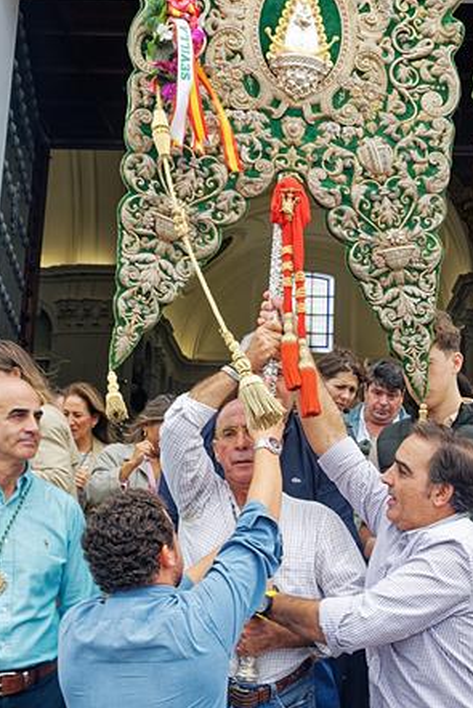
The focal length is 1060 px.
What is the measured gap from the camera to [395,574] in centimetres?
264

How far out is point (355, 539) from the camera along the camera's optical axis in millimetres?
3346

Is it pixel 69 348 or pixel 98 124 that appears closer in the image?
pixel 98 124

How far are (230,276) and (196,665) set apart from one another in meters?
13.0

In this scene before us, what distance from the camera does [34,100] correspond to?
8.02m

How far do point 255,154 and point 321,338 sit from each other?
9.29 meters

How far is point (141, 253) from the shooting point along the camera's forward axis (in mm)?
4317

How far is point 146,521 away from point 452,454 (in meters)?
0.87

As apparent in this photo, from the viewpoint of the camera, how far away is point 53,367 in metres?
12.0

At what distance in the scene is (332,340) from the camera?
52.7 ft

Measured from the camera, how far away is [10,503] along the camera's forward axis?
312 centimetres

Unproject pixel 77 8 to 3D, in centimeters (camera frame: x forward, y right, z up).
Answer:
(818, -120, 263)

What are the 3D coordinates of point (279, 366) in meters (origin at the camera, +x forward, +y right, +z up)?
(3.32, 0.14, -0.04)

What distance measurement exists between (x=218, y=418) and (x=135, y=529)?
2.95 ft

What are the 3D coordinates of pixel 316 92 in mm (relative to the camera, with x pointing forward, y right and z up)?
(4371, 331, 1079)

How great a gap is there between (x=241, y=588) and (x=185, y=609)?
16cm

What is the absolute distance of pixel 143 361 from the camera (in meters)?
12.8

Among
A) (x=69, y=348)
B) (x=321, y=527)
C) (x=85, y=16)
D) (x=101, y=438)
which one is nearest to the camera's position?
(x=321, y=527)

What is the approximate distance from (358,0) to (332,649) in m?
2.82

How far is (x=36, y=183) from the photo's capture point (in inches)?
326

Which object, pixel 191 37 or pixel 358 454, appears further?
pixel 191 37

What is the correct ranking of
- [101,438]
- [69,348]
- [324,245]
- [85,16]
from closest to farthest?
[101,438] < [85,16] < [69,348] < [324,245]

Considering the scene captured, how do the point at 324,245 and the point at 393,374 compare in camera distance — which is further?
the point at 324,245
